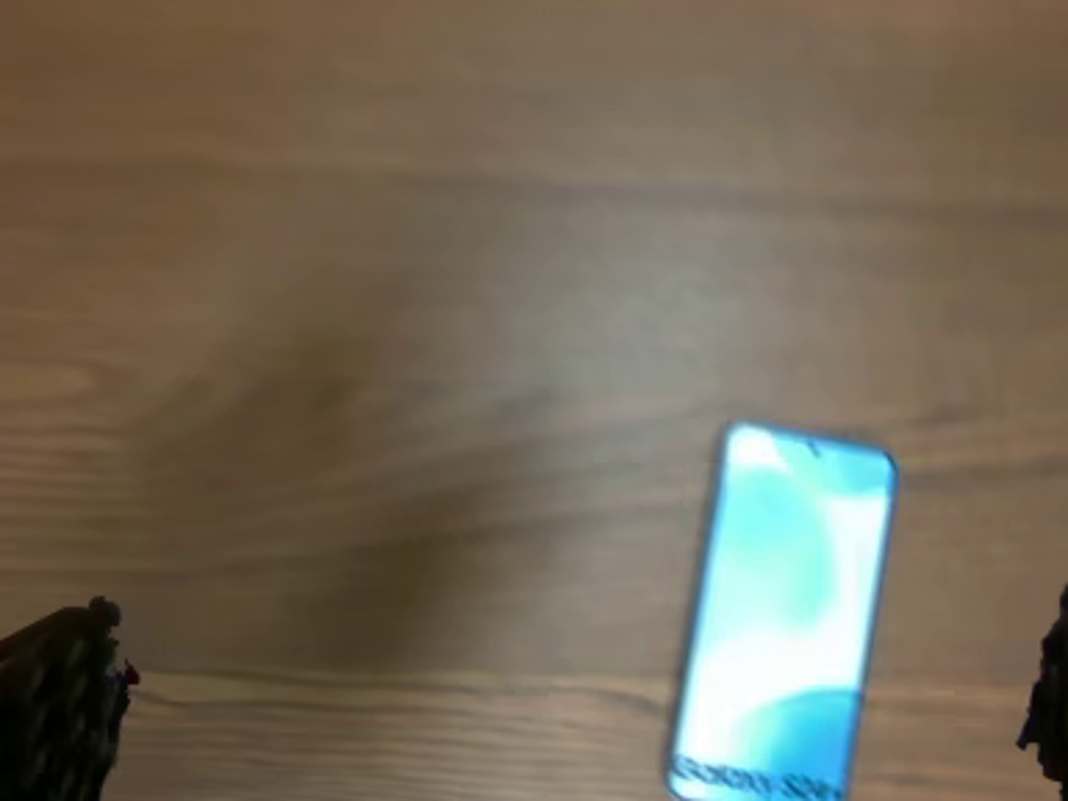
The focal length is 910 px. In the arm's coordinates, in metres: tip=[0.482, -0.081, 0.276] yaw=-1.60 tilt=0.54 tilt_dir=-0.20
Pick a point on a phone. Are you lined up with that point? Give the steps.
Phone: at (805, 483)
Going straight down, the gripper lands at: (477, 470)
Error right in the picture ≈ 0.138 m
Error up in the picture ≈ -0.004 m
Picture right, in the arm's axes = (cos(yaw), sin(yaw)) = (cos(-1.60), sin(-1.60)) = (-0.029, -1.000)
Picture up, in the arm's axes = (-sin(yaw), cos(yaw)) = (1.000, -0.029)
Move = error right × picture right + error up × picture up = 0.138 × (-0.029, -1.000) + (-0.004) × (1.000, -0.029) = (-0.008, -0.138) m
Target = tip + move = (0.482, -0.081) + (-0.008, -0.138) = (0.474, -0.219) m
Distance to move = √((-0.008)² + (-0.138)²) = 0.138 m
Lined up (within 0.02 m)? 0.138 ≥ 0.02, so no
